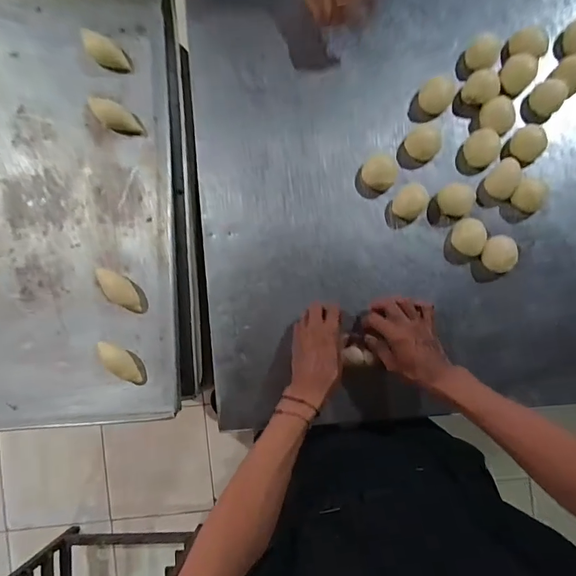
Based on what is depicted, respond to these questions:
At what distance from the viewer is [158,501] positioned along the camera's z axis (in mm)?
1383

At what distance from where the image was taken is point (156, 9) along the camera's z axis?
705 mm

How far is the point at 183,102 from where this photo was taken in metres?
0.682

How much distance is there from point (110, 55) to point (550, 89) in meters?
0.693

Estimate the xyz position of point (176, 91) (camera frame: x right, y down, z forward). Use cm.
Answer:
(-17.8, -30.9, 68.7)

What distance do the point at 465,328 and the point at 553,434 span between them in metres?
0.239

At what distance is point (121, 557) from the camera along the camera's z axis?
1.349 meters

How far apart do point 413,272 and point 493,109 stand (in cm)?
27.9

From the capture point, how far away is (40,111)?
0.703 meters

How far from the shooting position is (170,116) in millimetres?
680

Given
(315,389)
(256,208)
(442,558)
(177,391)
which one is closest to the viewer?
(442,558)

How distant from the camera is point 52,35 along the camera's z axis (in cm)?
72.0

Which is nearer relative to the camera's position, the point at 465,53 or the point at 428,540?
the point at 428,540

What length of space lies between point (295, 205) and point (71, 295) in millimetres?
388

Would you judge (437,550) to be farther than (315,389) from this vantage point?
No

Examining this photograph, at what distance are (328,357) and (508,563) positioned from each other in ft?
0.989

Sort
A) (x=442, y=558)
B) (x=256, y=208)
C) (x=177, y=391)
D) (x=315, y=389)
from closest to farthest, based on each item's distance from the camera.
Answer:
(x=442, y=558), (x=315, y=389), (x=177, y=391), (x=256, y=208)

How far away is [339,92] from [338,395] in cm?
49.3

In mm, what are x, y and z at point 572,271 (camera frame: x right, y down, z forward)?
(452, -20, 595)

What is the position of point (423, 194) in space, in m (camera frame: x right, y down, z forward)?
(0.215, -0.137, 0.616)

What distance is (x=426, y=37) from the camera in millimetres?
678

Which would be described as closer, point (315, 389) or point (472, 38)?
point (315, 389)

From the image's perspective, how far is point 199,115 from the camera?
674 mm
